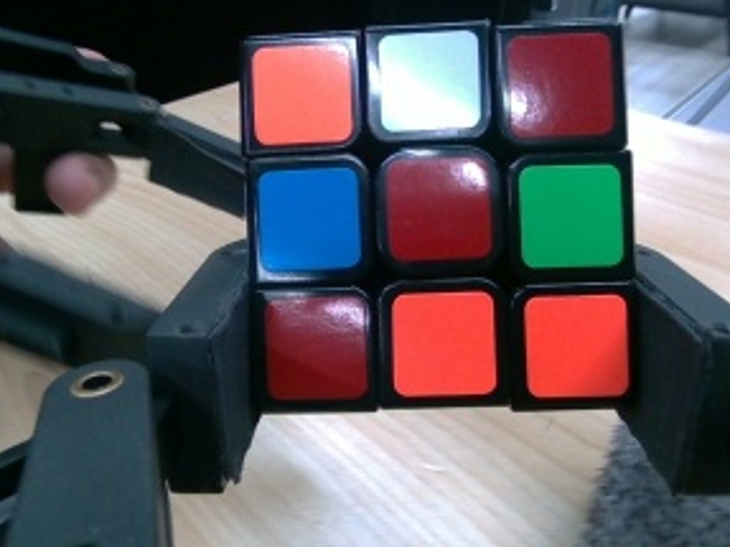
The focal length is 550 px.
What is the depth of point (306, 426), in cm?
21.8
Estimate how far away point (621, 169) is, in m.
0.08
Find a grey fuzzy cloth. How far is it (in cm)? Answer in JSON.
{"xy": [639, 515], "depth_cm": 14.4}
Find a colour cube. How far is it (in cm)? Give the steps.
Location: (433, 143)
Edge pixels: (251, 218), (632, 214)
Span in the image = sqrt((632 - 251)**2 + (218 - 214)**2) = 381 px
Real span ~ 5.8 cm
Depth = focal length * real span / span in the image = 550 * 5.8 / 381 = 8.4 cm
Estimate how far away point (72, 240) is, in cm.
33.5
